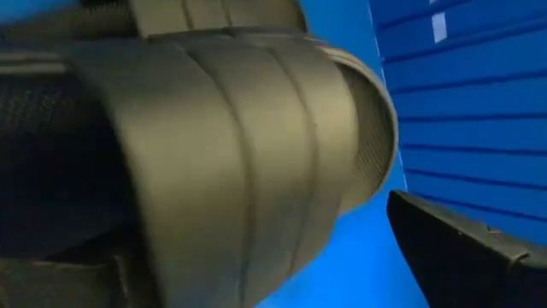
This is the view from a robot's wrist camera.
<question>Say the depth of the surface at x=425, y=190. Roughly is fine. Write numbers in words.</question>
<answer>twenty-five centimetres</answer>
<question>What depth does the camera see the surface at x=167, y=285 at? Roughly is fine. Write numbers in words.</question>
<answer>seven centimetres</answer>
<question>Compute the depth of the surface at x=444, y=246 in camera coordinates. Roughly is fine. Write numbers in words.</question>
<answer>eight centimetres</answer>
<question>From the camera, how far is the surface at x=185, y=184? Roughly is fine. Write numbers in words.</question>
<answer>six centimetres</answer>
